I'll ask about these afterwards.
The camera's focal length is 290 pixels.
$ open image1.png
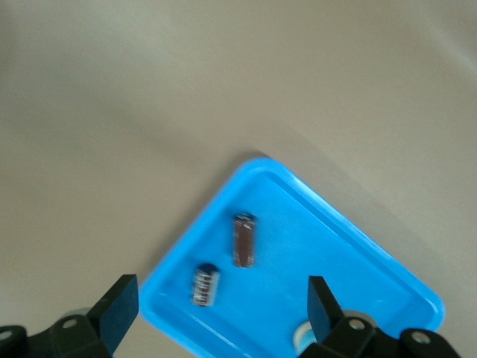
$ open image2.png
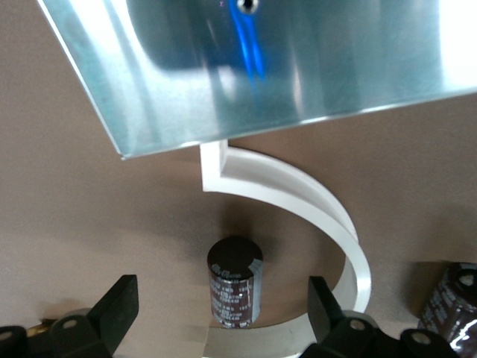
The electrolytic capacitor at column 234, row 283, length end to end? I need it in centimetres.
About 5.4 centimetres.

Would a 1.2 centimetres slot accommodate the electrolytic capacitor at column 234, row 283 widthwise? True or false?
False.

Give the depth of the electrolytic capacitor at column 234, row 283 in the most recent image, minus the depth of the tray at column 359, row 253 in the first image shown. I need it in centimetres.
-23.3 centimetres.

